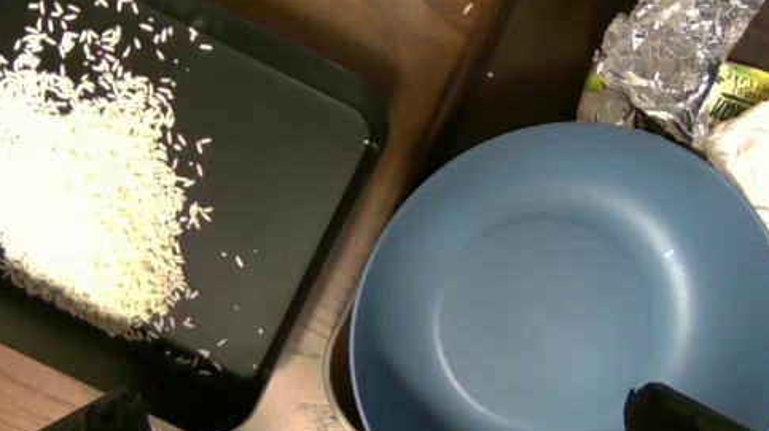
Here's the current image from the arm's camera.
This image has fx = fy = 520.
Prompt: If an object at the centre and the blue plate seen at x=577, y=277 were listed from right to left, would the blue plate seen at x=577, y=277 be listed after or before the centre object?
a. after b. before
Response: b.

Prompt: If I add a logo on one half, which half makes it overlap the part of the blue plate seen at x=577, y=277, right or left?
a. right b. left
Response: a.

